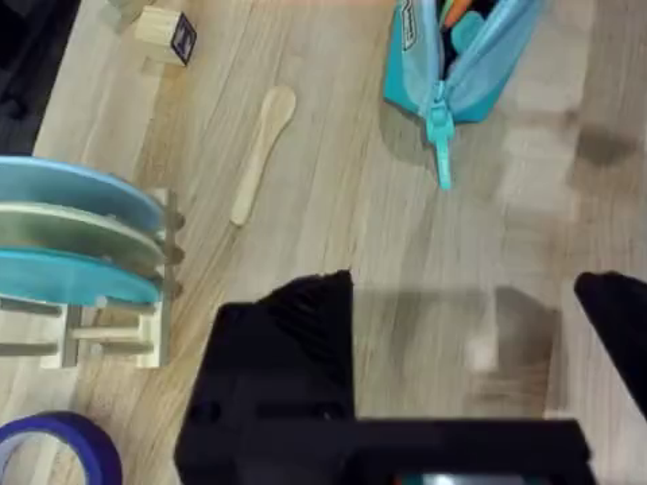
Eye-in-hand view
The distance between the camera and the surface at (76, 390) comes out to 357 millimetres.
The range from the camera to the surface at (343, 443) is 96 millimetres.
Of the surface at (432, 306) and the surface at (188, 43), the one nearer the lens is the surface at (432, 306).
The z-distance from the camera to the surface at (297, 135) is 371 millimetres.
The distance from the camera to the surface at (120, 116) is 395 millimetres.
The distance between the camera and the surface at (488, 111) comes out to 350 millimetres.
